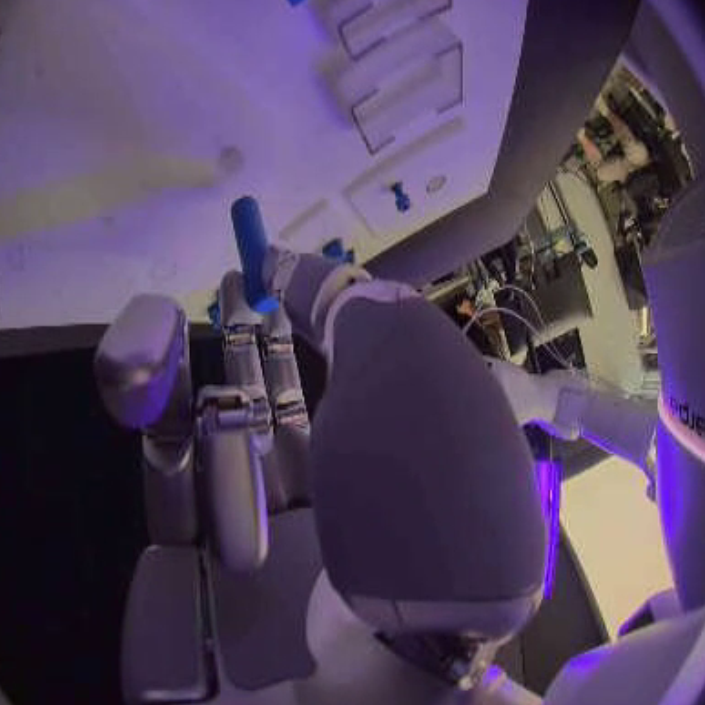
> Which is closest to the camera between the point at (368, 172) and the point at (399, 110)?
point at (399, 110)
> Which is closest to the camera between the point at (281, 199) and the point at (521, 394)?
point at (281, 199)
> Which is closest to the camera between the point at (359, 144) and the point at (144, 224)?
point at (144, 224)
> How far off is the point at (168, 153) from the point at (521, 394)? I need it in mm. A rough figure will do. Just the number.
533
> How far apart, point to point, are the point at (359, 144) and the point at (399, 110)? I need it in mm. A rough figure will do. Just the number.
40
> Give an estimate of the distance between the point at (368, 172) and the point at (281, 199). I need it in mm. A rough figure will do. Just the number.
71
> At what distance from the camera does the point at (168, 153) appear? I need it in mm. A rough figure will do. Just the number.
86
